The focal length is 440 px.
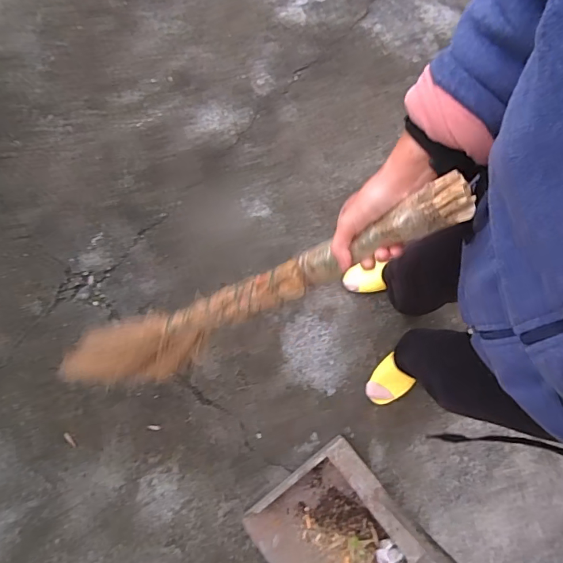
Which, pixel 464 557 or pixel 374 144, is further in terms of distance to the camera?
pixel 374 144

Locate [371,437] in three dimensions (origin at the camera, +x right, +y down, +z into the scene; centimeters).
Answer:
(23.4, 40.4, 115.1)

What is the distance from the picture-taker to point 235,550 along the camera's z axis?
3.601 feet

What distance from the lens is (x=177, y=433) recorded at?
3.831ft

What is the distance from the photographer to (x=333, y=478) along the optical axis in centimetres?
112.0

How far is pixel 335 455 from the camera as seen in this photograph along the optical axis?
109.6 centimetres

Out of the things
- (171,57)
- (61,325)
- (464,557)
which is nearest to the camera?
(464,557)

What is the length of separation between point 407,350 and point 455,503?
41.5 cm

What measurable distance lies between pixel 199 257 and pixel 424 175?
3.018 ft

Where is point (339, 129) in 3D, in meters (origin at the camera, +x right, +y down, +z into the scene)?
(0.177, -0.463, 1.355)

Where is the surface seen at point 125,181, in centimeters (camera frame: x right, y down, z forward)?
(-45.8, -29.6, 130.6)

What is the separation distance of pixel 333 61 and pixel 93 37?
768mm

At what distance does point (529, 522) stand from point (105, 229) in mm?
1361

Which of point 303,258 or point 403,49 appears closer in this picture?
point 303,258

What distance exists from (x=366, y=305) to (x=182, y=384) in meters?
0.544

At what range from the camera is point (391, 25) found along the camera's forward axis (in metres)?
1.427

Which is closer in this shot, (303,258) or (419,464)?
(303,258)

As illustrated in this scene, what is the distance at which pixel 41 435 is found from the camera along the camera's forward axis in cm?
117.2

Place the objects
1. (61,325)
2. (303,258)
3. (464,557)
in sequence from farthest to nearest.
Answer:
(61,325) → (464,557) → (303,258)

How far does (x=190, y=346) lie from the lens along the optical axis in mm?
825

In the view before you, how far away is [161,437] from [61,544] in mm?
343

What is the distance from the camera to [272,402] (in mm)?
1177

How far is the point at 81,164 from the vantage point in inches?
51.96
